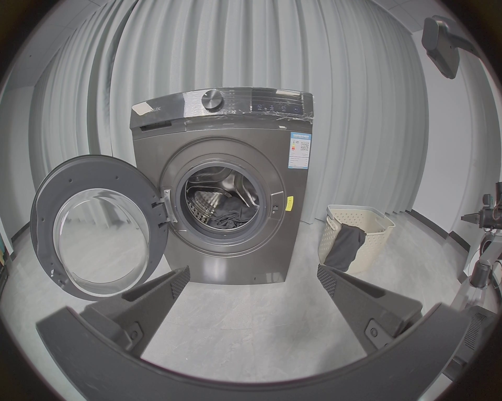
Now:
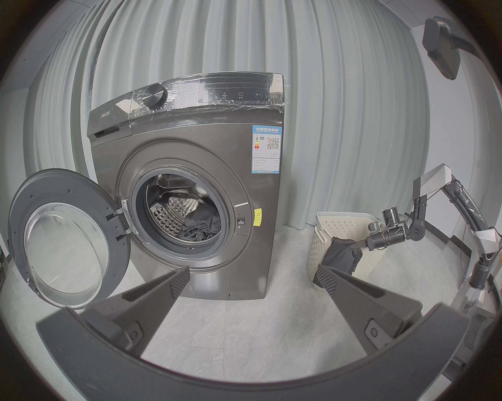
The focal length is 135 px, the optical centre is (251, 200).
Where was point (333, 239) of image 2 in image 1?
[344, 225]
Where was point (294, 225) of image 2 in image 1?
[304, 220]
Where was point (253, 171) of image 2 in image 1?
[289, 166]
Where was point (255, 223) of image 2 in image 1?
[287, 208]
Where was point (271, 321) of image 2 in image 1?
[292, 301]
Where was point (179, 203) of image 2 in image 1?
[205, 197]
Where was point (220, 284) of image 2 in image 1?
[247, 269]
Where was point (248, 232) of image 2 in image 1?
[280, 216]
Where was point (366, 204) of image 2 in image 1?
[369, 201]
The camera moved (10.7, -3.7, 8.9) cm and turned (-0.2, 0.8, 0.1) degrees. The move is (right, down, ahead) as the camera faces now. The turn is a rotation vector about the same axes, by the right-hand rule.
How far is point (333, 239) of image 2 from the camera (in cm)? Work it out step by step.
Match in image 1: (344, 225)
Lens distortion: too large to triangulate
Depth ≈ 45.2 cm
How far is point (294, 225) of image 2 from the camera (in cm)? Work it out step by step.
Match in image 1: (304, 220)
Lens distortion: small
Corrected for the turn = (304, 220) rotated by (0.2, -0.8, -0.1) degrees = (302, 219)
Parallax in x = 302 − 294 = 8 px, too small to triangulate
Depth ≈ 110.5 cm
